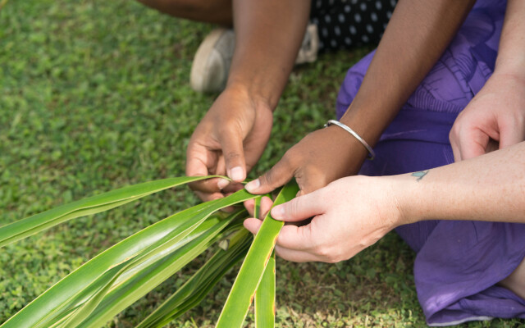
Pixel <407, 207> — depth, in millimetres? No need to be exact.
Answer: 859 millimeters
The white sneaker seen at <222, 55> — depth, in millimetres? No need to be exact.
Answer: 1315 millimeters
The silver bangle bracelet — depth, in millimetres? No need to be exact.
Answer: 961 millimeters
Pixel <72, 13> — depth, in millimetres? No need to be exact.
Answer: 1565 millimeters
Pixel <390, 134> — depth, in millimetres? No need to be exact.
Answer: 1043 millimeters
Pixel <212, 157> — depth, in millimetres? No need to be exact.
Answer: 1033 millimeters
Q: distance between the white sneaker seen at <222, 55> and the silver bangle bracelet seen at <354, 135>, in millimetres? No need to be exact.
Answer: 414 millimeters
